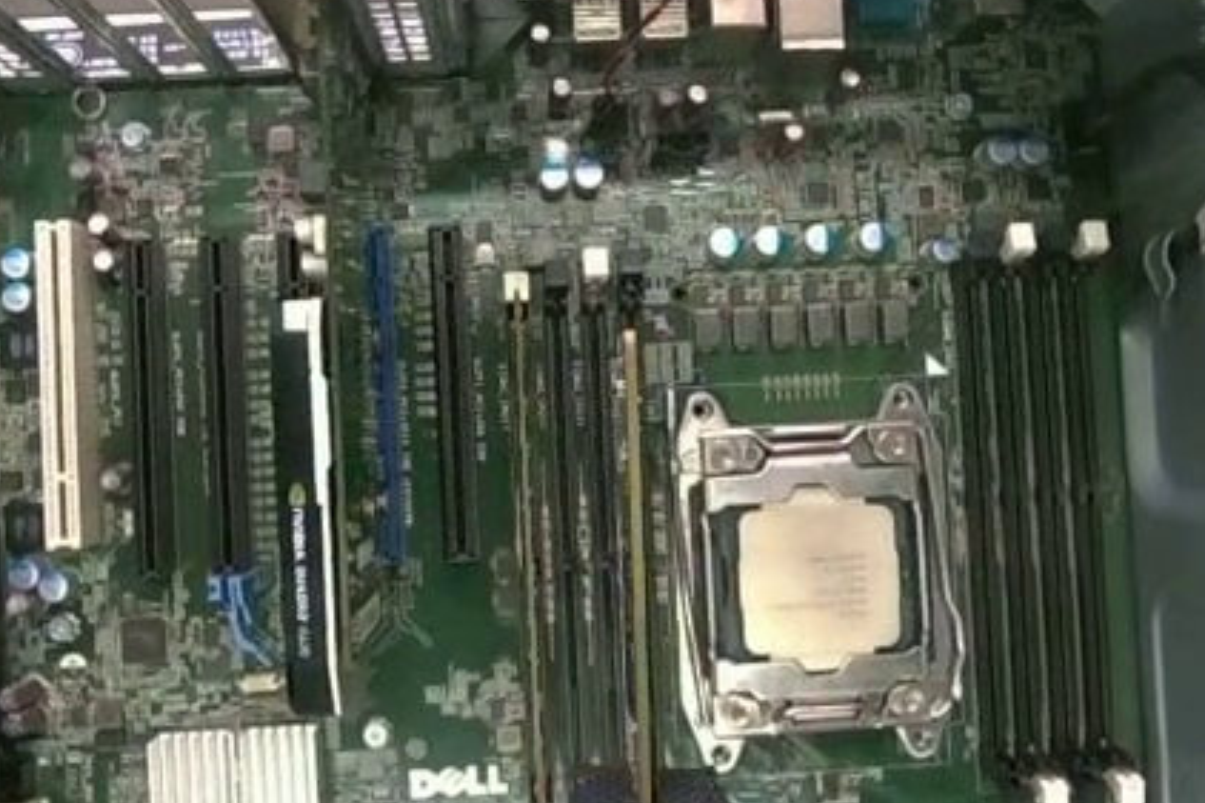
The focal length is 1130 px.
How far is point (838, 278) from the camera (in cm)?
31.4
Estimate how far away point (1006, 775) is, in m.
0.307
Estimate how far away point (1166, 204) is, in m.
0.292
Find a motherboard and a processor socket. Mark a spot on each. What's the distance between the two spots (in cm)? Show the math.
Motherboard: pixel (446, 452), depth ~ 30.5 cm
Processor socket: pixel (820, 624), depth ~ 30.3 cm
Difference across the image ~ 11.1 cm
Depth difference = 30.5 - 30.3 = 0.2 cm
Total distance = sqrt(difference across the image**2 + depth difference**2) = sqrt(11.1**2 + 0.2**2) = 11.1 cm
